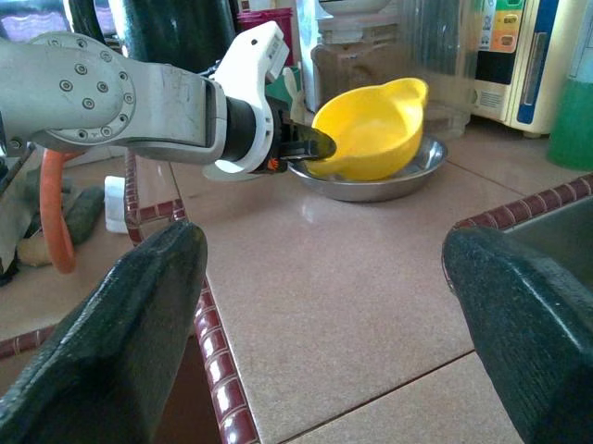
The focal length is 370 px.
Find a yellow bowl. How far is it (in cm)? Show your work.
Pixel: (373, 122)
Endpoints: (313, 121), (422, 133)
Apparent span = √((422 - 313)² + (133 - 121)²) = 110 px
Actual span ≈ 10.8 cm
Distance from the camera = focal length × actual span / apparent span = 370 × 10.8 / 110 = 36.3 cm
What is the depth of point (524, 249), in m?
0.077
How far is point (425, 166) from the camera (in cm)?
36.7
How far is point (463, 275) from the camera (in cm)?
9.0
